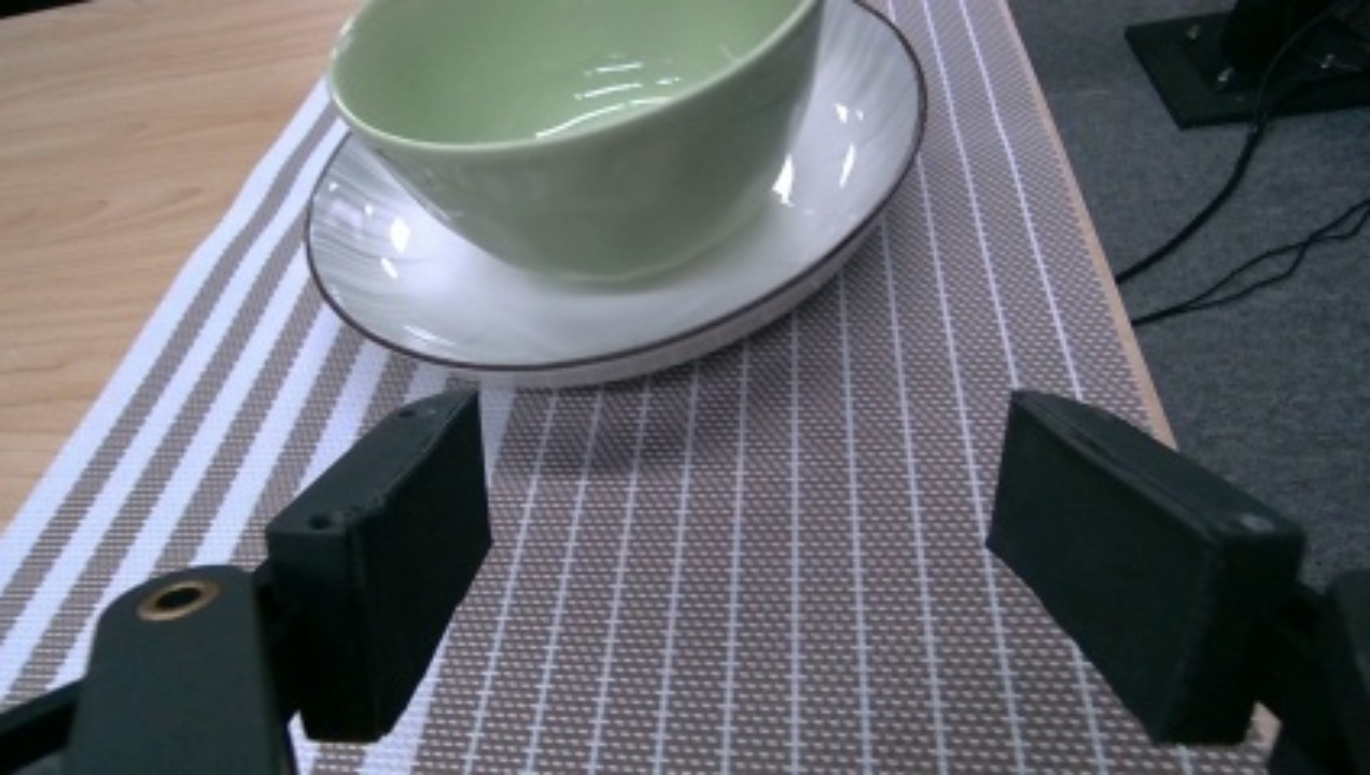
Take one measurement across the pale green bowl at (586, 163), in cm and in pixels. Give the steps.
True size ~ 9.1 cm
Edges: (363, 140), (786, 140)
Size in the image = 786 - 363 = 423 px
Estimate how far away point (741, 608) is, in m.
0.146
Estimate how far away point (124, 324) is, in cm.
25.2
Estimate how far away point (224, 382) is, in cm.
22.1
